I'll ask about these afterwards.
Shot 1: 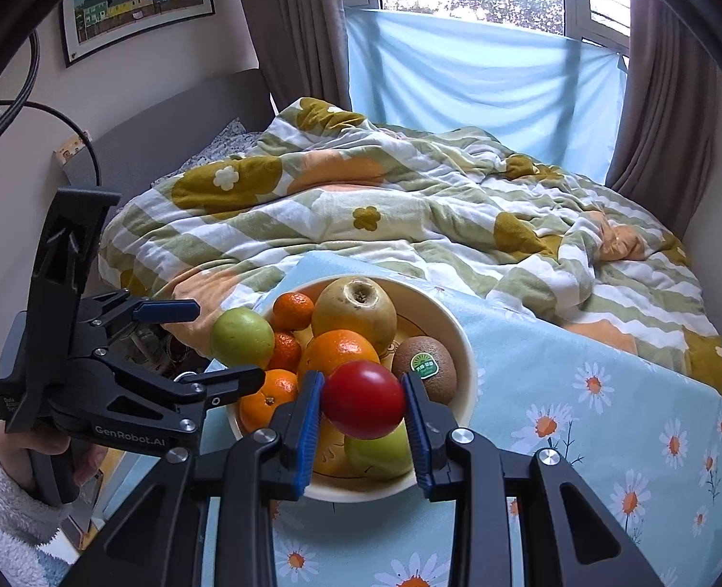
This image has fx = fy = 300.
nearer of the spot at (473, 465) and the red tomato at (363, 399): the spot at (473, 465)
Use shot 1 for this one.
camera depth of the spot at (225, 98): 104.4 centimeters
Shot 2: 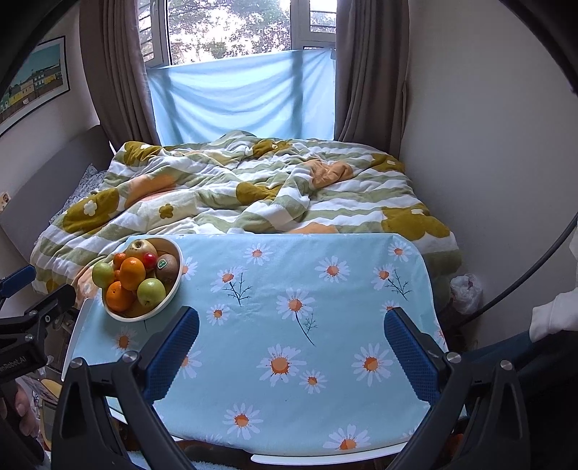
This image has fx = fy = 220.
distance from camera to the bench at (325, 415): 23.4 centimeters
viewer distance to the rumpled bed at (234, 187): 81.8 centimeters
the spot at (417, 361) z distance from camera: 7.4 centimeters
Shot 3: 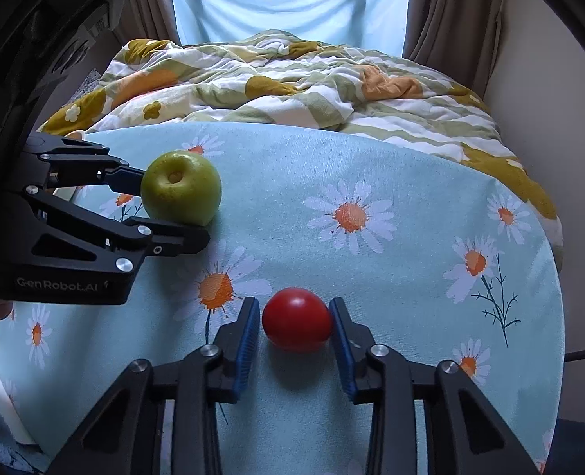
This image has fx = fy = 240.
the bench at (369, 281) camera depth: 13.4 centimeters
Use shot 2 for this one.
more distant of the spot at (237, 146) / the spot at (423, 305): the spot at (237, 146)
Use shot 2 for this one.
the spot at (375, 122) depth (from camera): 120.2 centimeters
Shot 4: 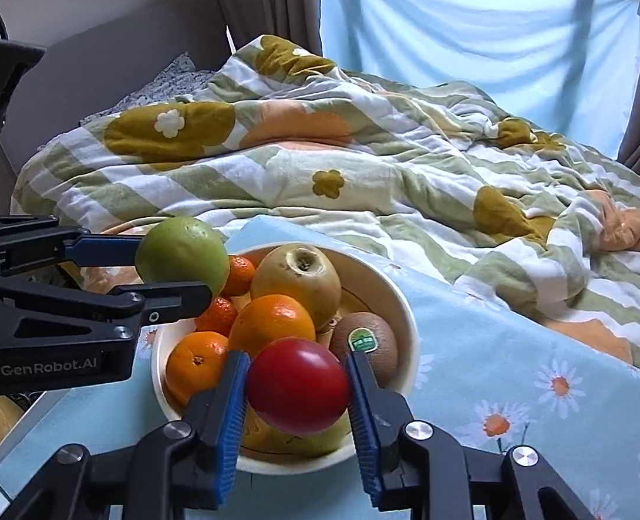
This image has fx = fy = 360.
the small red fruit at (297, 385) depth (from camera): 10.4 centimeters
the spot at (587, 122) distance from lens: 104.3 centimeters
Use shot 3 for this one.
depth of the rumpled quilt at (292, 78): 63.5 centimeters
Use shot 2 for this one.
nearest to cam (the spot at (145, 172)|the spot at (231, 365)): the spot at (231, 365)
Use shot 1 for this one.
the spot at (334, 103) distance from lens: 120.8 centimeters
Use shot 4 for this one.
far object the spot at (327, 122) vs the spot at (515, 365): the spot at (327, 122)
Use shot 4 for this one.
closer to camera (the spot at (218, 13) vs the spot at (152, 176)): the spot at (152, 176)
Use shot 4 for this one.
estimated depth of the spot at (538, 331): 28.7 centimeters
